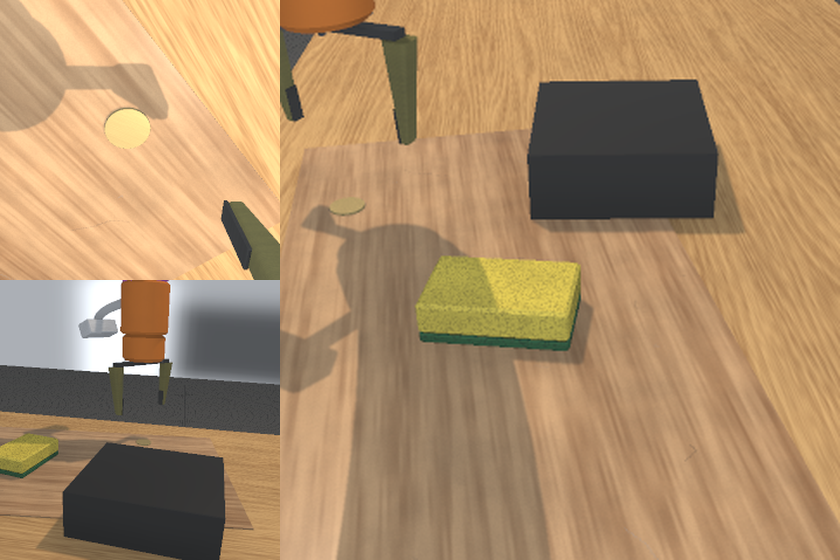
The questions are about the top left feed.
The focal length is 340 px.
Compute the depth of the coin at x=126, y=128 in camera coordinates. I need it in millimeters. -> 189 millimeters
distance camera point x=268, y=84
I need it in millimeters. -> 186 millimeters
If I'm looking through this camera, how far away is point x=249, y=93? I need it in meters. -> 0.187 meters
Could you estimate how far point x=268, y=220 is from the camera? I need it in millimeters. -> 236 millimeters
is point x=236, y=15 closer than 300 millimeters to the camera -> yes
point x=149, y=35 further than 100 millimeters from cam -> yes
